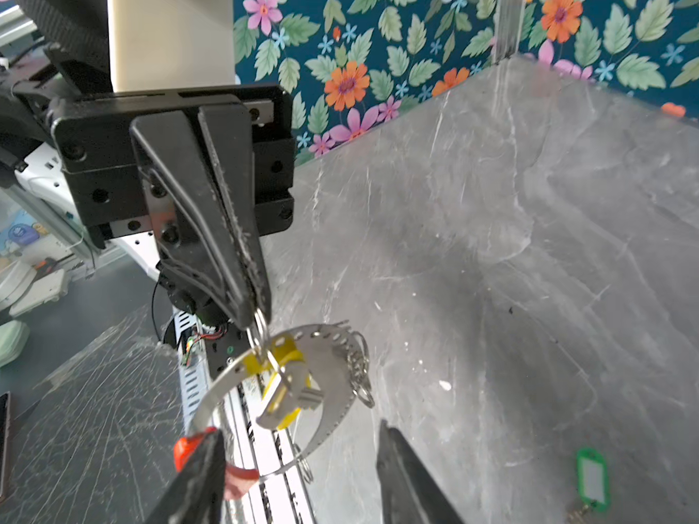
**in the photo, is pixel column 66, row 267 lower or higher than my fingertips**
higher

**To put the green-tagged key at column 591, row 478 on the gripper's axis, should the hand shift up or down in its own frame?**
down

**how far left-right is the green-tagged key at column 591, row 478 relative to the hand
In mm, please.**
right: 268mm

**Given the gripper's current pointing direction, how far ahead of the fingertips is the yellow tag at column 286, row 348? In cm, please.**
2.8cm

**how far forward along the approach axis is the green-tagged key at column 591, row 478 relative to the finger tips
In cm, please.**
13.0cm

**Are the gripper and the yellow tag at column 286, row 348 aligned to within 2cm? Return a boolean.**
true

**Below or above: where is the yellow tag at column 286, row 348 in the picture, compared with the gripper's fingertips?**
above

